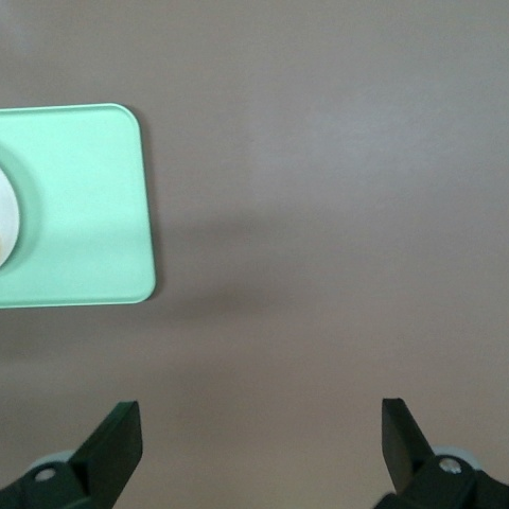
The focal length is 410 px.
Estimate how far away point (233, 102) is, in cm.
52.3
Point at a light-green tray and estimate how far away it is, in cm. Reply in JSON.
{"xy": [70, 159], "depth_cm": 54.2}
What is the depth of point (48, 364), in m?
0.604
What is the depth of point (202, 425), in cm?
61.6
